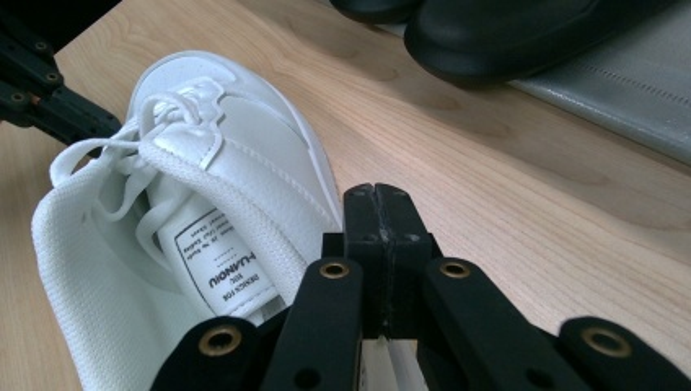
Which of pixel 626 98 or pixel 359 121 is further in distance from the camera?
pixel 359 121

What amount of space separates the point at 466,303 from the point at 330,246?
38mm

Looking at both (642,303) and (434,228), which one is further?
(434,228)

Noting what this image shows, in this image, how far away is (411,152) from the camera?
20.1 cm

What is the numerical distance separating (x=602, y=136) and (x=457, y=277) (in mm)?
150

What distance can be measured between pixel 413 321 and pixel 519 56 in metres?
0.148

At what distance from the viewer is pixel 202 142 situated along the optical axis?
13.4 cm

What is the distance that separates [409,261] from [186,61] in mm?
202

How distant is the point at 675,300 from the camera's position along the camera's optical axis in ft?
0.433

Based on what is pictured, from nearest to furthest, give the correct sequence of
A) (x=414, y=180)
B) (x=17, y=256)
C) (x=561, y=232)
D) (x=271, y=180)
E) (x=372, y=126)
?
(x=271, y=180) < (x=561, y=232) < (x=414, y=180) < (x=372, y=126) < (x=17, y=256)

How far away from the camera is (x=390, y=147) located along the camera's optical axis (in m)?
0.207

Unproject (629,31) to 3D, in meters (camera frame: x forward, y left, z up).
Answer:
(0.187, -0.151, 0.087)

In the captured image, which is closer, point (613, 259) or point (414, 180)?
point (613, 259)

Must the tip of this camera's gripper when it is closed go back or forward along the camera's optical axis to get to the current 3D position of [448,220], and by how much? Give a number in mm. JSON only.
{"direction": "forward", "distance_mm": 63}

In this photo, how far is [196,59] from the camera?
215 mm

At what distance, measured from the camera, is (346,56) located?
25.9 centimetres

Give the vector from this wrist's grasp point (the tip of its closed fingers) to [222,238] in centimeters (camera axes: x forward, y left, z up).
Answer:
(3.0, 5.8, -1.1)

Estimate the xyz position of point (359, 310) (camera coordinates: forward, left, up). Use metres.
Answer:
(0.061, -0.003, -0.020)

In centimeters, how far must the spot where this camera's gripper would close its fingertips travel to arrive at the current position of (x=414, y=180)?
8.6

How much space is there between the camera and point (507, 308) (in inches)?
2.39

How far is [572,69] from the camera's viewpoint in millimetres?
185

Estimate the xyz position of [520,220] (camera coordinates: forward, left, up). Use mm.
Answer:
(164, -82, -12)

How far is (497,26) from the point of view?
0.177 meters

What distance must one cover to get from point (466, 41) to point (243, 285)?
157 millimetres

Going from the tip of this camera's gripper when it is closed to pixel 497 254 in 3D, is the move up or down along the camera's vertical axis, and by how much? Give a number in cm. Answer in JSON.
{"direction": "down", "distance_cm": 2.1}

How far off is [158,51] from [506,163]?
345 mm

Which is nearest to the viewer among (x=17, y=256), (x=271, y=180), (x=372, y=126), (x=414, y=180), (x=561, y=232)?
(x=271, y=180)
